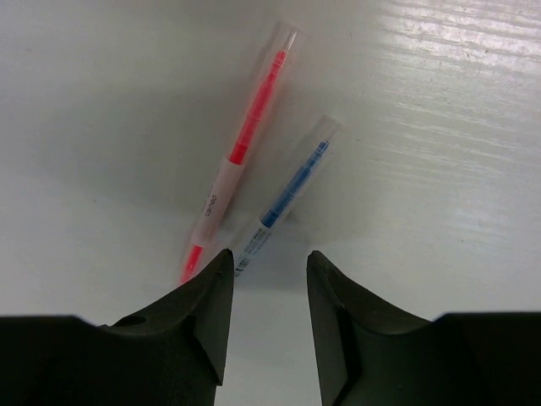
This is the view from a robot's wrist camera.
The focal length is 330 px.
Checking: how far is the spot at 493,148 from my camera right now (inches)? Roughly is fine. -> 5 inches.
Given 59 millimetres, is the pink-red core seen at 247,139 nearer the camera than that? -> no
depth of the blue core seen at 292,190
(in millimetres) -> Looks like 144 millimetres.
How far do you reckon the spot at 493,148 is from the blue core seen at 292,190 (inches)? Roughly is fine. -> 3 inches
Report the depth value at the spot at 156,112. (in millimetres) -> 137 millimetres, roughly.
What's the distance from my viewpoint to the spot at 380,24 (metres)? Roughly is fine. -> It's 0.11 metres away.
